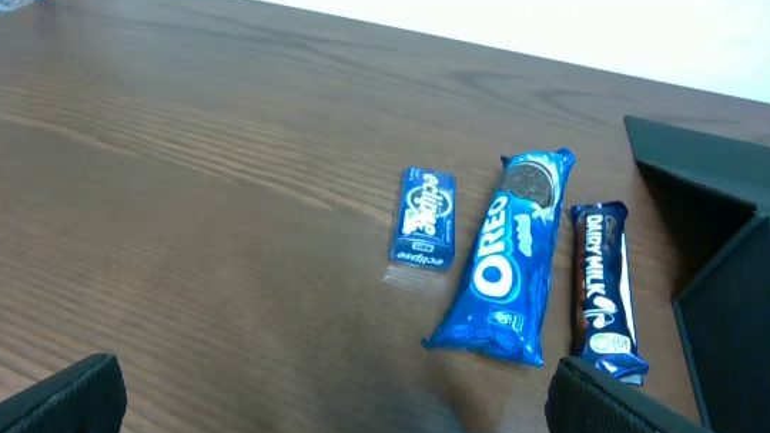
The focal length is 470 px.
- I need the distance between the fingertips and the Cadbury Dairy Milk bar at 603,308. Reply in plain English.
- Distance from the fingertips to the Cadbury Dairy Milk bar at 603,308: 22.3 cm.
- how much further forward from the fingertips to the Oreo packet at 495,316
Use a full sentence.
- The along-axis distance from the fingertips to the Oreo packet at 495,316 works out to 11.8 cm.
- From the wrist camera view, is the Oreo packet at 495,316 on the gripper's left side? Write 1 for yes and 0 for no.
- 0
